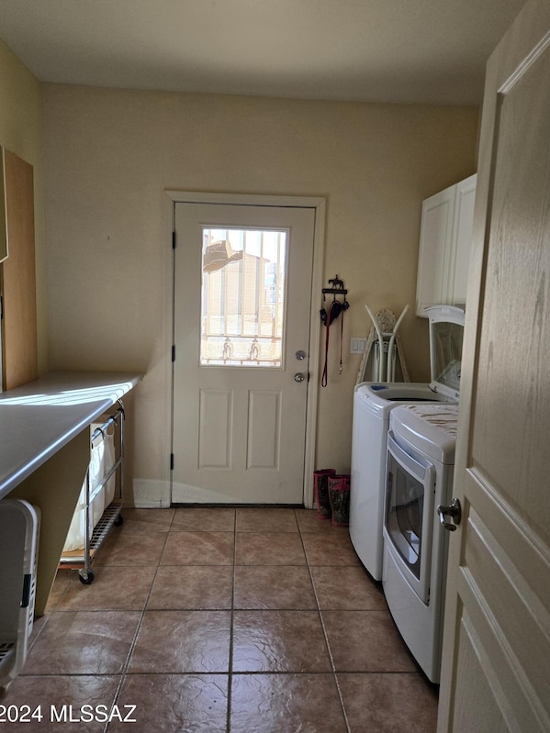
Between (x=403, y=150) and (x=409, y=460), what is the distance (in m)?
2.15

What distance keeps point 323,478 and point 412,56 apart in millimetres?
2471

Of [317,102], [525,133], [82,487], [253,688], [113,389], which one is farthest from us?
[317,102]

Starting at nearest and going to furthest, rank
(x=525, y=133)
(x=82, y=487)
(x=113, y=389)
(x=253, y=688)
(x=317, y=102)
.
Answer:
(x=525, y=133)
(x=253, y=688)
(x=82, y=487)
(x=113, y=389)
(x=317, y=102)

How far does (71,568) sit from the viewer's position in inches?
104

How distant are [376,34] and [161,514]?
2.99m

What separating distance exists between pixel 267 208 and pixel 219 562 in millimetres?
2136

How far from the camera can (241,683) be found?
1925 millimetres

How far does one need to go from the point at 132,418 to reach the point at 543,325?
2967 mm

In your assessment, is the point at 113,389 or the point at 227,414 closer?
the point at 113,389

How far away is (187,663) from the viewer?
79.5 inches

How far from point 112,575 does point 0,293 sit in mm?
1542

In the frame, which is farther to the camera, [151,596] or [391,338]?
[391,338]

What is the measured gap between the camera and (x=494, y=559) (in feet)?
3.33

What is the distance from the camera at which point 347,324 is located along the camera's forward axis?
11.2ft

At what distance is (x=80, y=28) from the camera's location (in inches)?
95.5

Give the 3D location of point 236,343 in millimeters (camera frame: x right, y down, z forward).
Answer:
(-255, -152, 3400)

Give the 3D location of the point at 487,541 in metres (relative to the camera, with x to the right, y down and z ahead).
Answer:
(0.43, 0.36, 1.06)

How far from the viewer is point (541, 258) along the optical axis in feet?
2.80

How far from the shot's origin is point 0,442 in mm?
1701

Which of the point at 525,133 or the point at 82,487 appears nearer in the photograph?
the point at 525,133

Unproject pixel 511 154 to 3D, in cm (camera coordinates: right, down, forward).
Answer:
(47, -42, 101)

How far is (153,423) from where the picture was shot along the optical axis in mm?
3436
